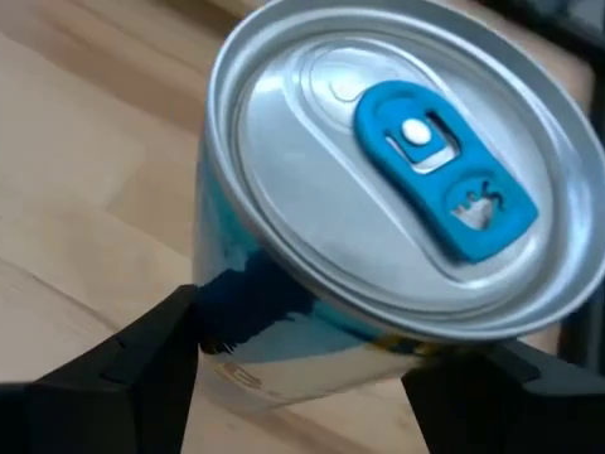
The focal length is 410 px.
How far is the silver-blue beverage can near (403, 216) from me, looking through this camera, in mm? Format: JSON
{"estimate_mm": 54}
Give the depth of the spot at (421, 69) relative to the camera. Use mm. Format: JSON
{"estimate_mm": 64}
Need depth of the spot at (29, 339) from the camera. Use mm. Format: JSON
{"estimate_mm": 175}
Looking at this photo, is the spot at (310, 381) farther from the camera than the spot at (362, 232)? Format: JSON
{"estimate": true}
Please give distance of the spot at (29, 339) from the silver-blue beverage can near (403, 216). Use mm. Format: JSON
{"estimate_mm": 191}
